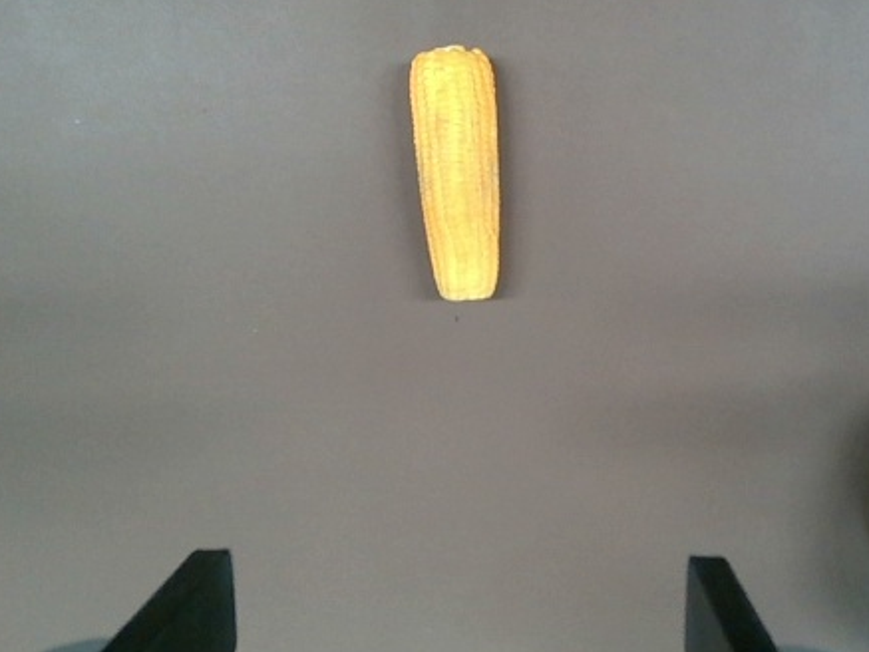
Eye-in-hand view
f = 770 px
Lateral offset, tool tip to the corn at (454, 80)? -> Left by 2.4 centimeters.
Looking through the wrist camera, do I go up or down to face the corn head-on? -> Up.
Along the gripper's pointing direction, would the corn lie beyond a 58 centimeters advance? Yes or no? -> No.
